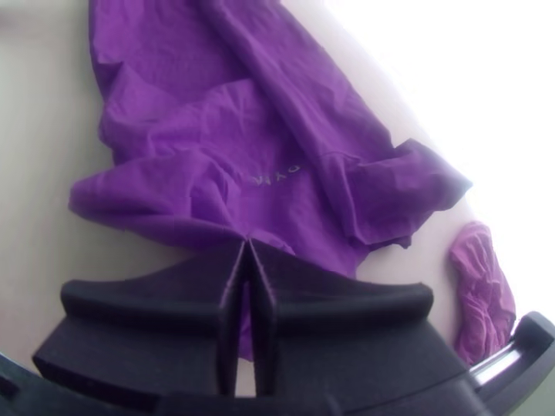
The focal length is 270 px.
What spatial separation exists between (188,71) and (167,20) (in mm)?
90

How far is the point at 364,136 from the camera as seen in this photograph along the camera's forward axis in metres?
0.287

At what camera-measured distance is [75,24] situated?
7.80 inches

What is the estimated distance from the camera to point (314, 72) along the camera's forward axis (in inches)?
11.62

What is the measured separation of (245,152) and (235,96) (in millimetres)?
53

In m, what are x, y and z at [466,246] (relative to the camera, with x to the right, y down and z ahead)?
(0.285, 0.067, 0.320)

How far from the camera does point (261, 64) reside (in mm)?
248

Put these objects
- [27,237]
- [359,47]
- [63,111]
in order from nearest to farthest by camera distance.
[27,237]
[63,111]
[359,47]

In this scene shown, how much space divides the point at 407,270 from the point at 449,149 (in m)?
0.289

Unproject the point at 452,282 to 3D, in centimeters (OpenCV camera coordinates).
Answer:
(26.4, 11.9, 32.5)

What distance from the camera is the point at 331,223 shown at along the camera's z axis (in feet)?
0.760

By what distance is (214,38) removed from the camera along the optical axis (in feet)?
0.826

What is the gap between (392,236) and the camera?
0.825 ft

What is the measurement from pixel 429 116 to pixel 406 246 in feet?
1.000

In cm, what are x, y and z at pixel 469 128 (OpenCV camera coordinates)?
(49.0, -17.8, 51.3)

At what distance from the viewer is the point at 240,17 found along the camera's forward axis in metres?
0.286

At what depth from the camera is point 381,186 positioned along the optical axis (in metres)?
0.238

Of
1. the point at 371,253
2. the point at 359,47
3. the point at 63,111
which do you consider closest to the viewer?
the point at 63,111

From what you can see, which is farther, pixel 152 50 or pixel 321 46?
pixel 321 46

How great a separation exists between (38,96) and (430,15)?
76.9cm

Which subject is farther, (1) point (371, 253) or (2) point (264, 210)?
(1) point (371, 253)

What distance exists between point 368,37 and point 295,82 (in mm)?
319
